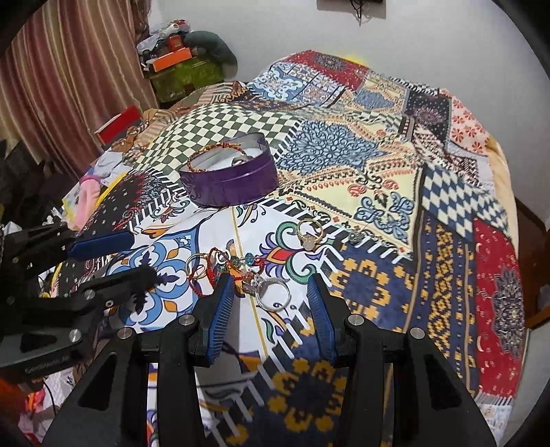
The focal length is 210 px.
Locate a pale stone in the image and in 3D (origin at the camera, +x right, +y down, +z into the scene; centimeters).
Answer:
(309, 245), at (2.9, 1.3, 14.3)

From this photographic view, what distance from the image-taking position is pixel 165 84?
4.000 feet

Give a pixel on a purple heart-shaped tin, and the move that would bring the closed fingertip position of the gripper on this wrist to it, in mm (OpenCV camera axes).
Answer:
(230, 187), offset (-31, -69, 39)

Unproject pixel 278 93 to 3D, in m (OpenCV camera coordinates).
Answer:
(0.025, -0.322, 0.437)

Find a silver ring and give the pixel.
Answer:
(271, 292)

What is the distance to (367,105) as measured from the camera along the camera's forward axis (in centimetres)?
44.3

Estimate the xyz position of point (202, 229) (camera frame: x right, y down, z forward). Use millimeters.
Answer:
(-51, 2, 160)

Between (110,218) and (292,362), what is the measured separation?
252 millimetres

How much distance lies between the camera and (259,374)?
87mm

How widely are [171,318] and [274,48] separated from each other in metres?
1.639

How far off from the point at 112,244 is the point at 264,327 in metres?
0.127

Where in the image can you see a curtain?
(69, 75)

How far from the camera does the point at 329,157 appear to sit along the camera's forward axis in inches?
9.37

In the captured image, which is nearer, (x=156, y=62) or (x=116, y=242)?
(x=116, y=242)

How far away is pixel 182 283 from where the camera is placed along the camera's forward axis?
12.9 centimetres

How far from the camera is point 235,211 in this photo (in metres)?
0.167

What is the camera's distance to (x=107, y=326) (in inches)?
3.90

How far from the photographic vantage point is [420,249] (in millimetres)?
140

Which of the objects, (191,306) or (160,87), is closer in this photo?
(191,306)

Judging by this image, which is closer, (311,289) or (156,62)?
(311,289)

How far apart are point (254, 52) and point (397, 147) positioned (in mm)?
1564
